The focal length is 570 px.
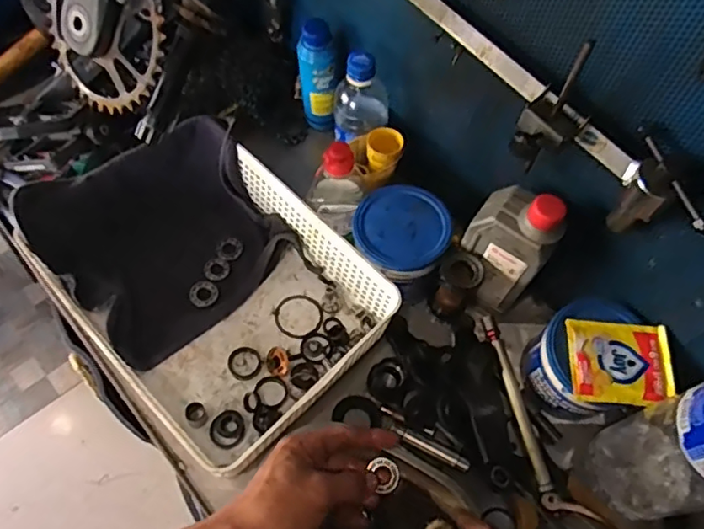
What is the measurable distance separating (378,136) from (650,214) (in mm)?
295

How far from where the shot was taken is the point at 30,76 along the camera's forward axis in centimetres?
71.4

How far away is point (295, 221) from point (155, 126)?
0.193 m

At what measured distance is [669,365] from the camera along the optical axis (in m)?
0.541

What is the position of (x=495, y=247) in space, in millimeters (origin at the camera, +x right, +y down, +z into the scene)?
(142, -17, 568)

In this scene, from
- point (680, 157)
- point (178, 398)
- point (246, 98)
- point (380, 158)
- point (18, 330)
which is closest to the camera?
point (680, 157)

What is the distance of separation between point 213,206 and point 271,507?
367 mm

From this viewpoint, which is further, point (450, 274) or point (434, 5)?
point (450, 274)

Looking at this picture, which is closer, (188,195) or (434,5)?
(434,5)

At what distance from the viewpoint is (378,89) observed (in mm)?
653

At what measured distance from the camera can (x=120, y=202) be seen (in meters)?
0.630

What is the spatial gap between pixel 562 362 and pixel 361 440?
0.207 m

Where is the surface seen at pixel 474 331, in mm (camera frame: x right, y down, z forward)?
(135, 74, 634)

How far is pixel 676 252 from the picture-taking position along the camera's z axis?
1.633ft

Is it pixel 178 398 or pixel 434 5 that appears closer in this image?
pixel 434 5

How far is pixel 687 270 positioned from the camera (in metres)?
0.500

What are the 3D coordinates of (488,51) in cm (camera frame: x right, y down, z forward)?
(11.7, -18.3, 49.3)

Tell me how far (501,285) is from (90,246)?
1.447 ft

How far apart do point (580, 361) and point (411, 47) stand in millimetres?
365

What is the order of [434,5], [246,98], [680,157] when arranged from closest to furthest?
[680,157] → [434,5] → [246,98]

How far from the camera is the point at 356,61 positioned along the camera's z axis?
0.601m

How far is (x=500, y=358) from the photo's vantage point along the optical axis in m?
0.606

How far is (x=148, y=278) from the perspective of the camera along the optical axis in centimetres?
62.6
